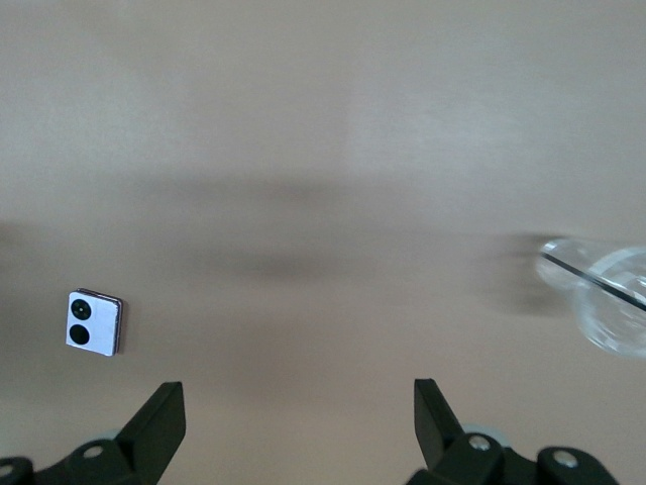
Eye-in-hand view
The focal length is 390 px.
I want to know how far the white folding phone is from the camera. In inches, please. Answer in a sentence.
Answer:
The white folding phone sits about 21.9 inches away.
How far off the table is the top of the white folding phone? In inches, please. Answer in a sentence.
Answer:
Its top is 0.8 inches up.
